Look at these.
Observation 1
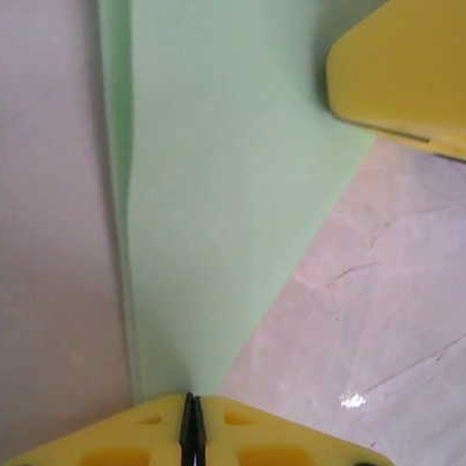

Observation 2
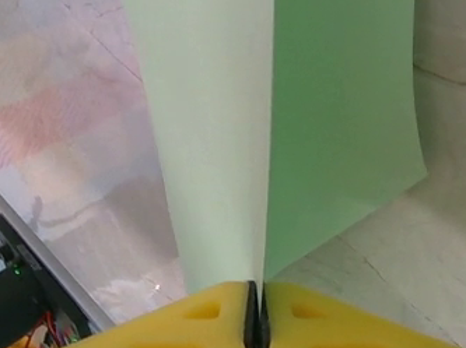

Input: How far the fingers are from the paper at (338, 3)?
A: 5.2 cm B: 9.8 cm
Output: A: 5.2 cm
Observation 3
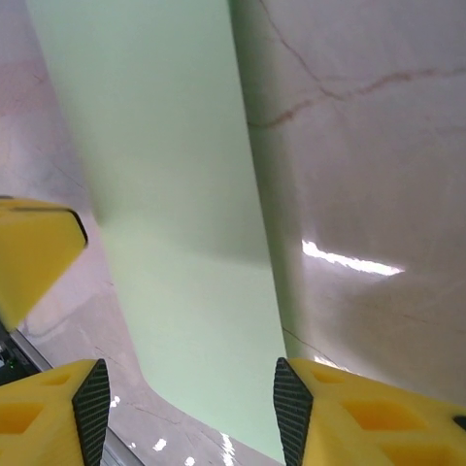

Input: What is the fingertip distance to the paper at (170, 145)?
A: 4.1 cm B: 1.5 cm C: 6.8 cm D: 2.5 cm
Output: C: 6.8 cm
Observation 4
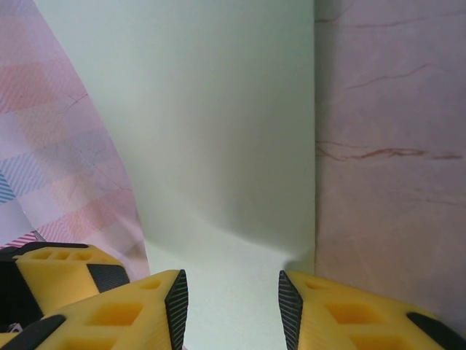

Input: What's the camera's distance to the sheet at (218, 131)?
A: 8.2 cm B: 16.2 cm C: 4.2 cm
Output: A: 8.2 cm
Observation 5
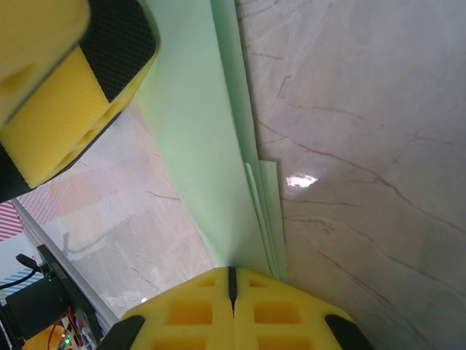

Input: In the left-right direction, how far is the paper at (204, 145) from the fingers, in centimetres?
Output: Left: 0.9 cm.
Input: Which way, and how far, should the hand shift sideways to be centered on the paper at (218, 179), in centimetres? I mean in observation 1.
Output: Right: 0.5 cm.
